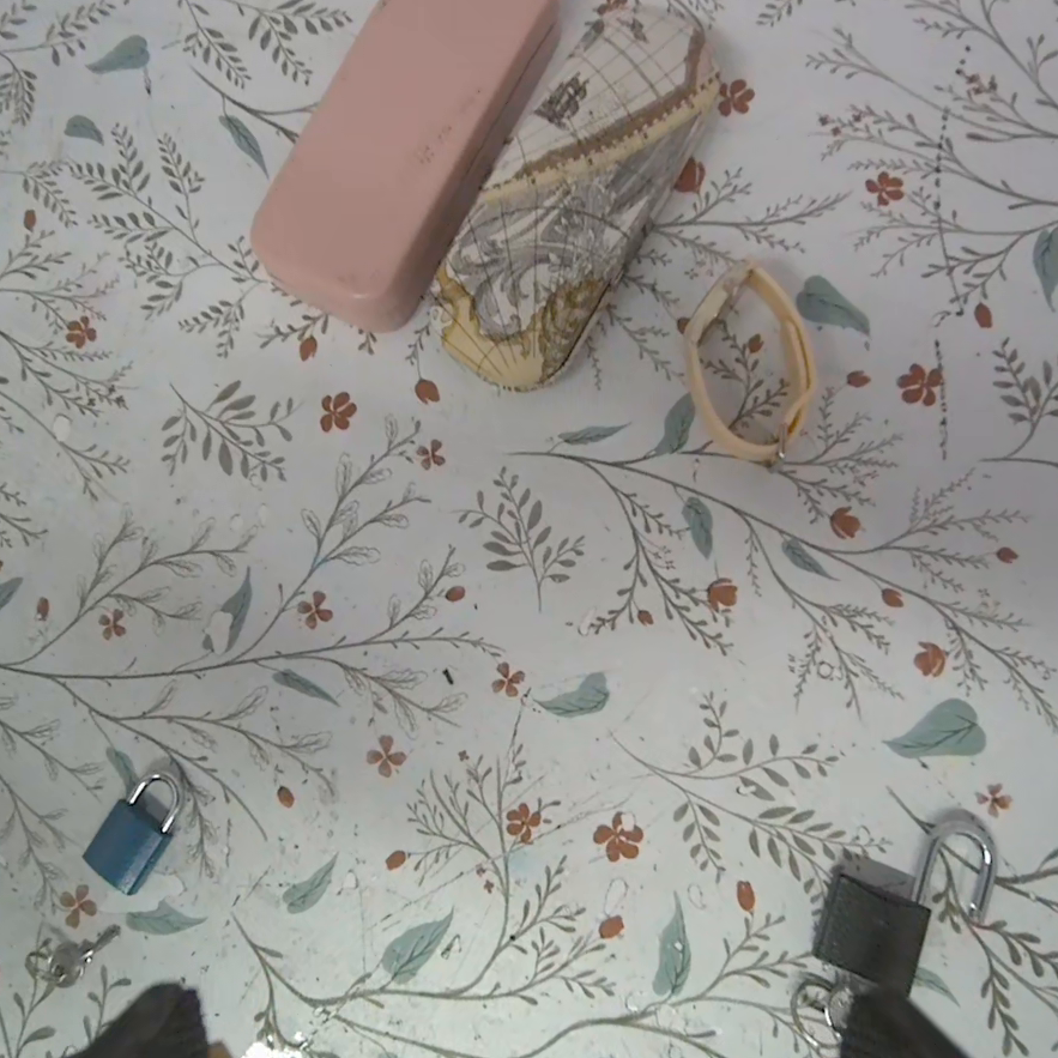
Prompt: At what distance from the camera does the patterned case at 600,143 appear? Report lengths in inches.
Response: That's 12.2 inches.

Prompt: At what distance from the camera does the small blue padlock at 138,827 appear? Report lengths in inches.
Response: That's 12.1 inches.

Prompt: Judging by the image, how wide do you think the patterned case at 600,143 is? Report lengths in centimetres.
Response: Approximately 6.2 centimetres.

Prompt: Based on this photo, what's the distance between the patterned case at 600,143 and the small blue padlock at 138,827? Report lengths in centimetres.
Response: Approximately 30.3 centimetres.

